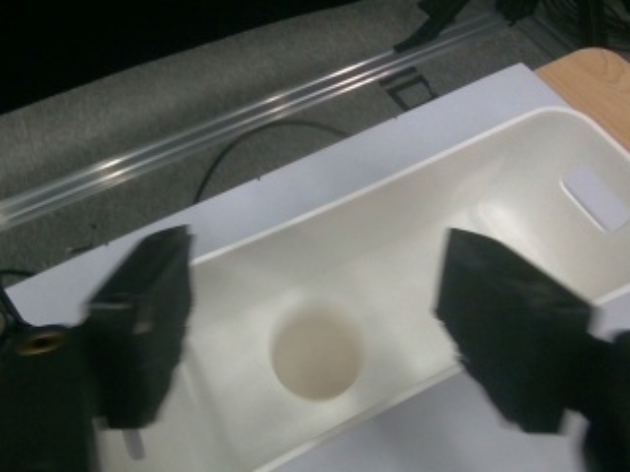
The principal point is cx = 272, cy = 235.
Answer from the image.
where is the pale round disc relative to the camera? answer as x, y, z in centimeters, using x right, y up, z backward.
Answer: (2.7, -7.6, -27.3)
